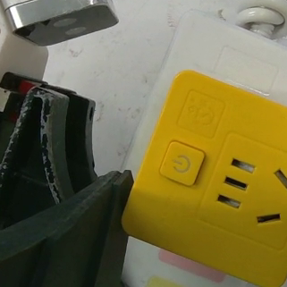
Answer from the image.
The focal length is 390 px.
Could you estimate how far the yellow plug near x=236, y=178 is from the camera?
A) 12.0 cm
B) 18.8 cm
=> A)
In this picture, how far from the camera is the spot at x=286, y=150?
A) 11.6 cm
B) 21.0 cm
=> A)
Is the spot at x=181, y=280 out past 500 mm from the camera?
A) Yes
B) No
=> B)
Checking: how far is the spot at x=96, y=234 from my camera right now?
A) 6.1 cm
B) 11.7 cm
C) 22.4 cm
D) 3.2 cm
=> B)
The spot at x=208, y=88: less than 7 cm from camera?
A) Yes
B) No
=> B)
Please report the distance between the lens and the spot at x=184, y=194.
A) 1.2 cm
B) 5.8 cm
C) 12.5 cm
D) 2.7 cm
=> C)
